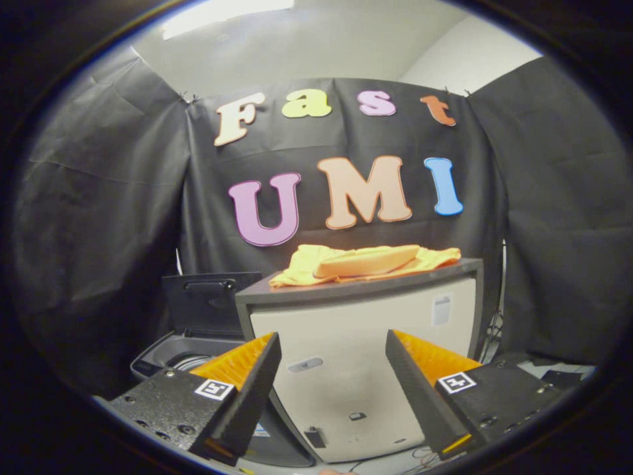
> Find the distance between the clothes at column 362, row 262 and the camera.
approximately 28.2 centimetres
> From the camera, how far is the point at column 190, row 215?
approximately 77.9 centimetres
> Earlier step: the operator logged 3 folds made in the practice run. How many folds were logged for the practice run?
3 folds were logged in the practice run.
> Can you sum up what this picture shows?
A fisheye view past two gripper jaws of an orange-yellow cloth on a pale cabinet, with colourful letters spelling "Fast UMI" on a black curtain behind it.
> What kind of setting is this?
Indoor area with black curtains
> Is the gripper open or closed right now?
Open
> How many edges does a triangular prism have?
Nine edges
